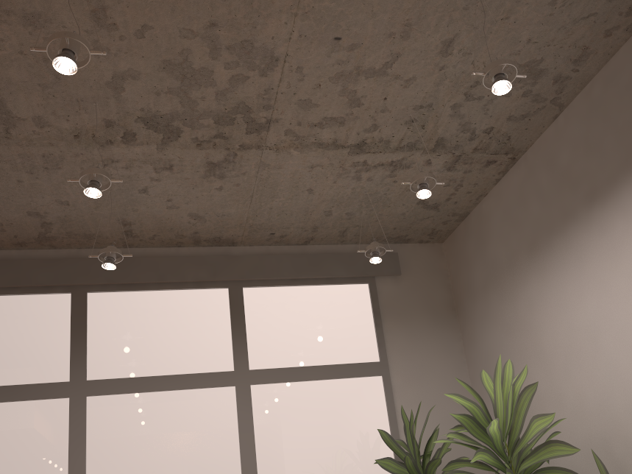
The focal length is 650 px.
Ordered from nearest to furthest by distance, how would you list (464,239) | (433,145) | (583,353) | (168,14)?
1. (168,14)
2. (583,353)
3. (433,145)
4. (464,239)

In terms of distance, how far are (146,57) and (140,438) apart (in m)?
2.33

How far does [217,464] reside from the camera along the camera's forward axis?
3.98 meters

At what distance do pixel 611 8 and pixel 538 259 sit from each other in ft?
4.69

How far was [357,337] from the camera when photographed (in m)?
4.53

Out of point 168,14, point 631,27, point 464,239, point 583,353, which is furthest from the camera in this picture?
point 464,239

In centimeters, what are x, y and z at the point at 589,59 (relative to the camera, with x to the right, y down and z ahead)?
(131, -84, 315)

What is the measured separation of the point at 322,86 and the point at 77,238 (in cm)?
207

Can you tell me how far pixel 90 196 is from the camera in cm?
286

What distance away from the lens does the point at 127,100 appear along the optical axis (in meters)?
3.05

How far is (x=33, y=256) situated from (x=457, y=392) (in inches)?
119

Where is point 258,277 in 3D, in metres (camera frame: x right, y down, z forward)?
(-0.40, 0.28, 4.53)

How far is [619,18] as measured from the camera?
9.56ft

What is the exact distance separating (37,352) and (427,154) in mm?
2686

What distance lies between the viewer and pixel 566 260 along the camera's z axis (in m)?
3.49

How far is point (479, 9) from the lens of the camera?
2766 mm

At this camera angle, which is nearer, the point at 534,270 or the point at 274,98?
the point at 274,98

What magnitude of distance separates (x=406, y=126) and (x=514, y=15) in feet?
2.78

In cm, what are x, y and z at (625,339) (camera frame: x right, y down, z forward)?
(147, 49, 302)

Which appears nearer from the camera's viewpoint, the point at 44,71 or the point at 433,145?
the point at 44,71

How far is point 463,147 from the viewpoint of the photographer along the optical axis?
3.76m

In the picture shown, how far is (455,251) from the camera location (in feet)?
15.8
